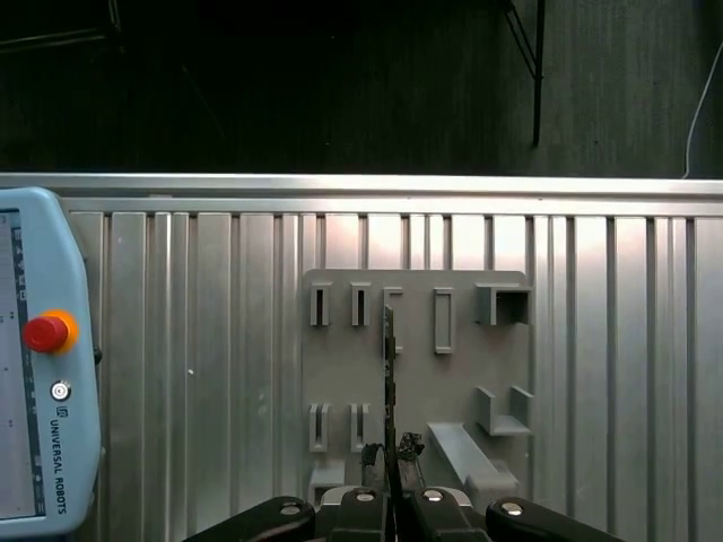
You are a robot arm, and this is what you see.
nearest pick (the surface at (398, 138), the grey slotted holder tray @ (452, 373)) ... the grey slotted holder tray @ (452, 373)
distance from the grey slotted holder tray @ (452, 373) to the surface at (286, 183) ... 236 millimeters
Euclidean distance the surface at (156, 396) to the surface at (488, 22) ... 1340 millimeters
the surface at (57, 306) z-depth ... 373 millimeters
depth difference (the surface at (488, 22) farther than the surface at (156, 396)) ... 869 millimeters
